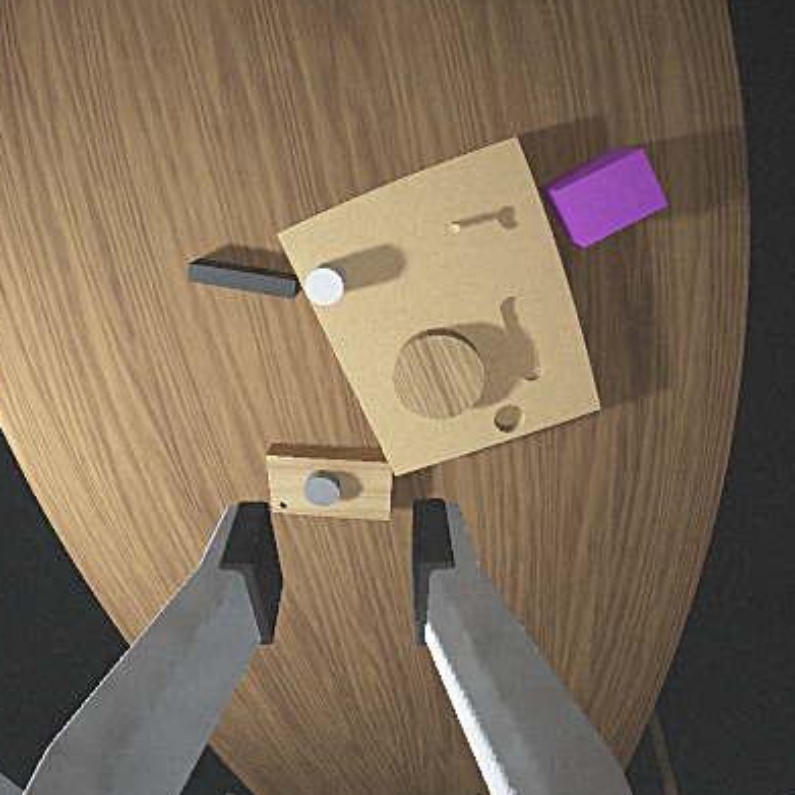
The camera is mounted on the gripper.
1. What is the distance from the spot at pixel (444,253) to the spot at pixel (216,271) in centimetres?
14.1 cm.
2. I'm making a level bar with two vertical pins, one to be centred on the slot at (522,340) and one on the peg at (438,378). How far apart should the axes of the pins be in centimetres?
5.5 cm.
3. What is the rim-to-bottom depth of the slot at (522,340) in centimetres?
0.4 cm.
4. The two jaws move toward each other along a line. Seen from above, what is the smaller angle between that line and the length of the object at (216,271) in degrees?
13°.
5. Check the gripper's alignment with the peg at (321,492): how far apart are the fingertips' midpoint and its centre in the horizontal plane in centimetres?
14.9 cm.
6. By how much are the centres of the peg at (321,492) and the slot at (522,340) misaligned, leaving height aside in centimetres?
17.6 cm.
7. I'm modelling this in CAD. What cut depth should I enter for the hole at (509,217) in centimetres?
0.5 cm.
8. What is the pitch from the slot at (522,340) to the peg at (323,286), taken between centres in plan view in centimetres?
12.1 cm.
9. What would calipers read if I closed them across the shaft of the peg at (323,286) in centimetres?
2.1 cm.
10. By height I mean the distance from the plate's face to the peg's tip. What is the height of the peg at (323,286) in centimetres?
1.9 cm.
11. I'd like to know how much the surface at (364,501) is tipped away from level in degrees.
0°.
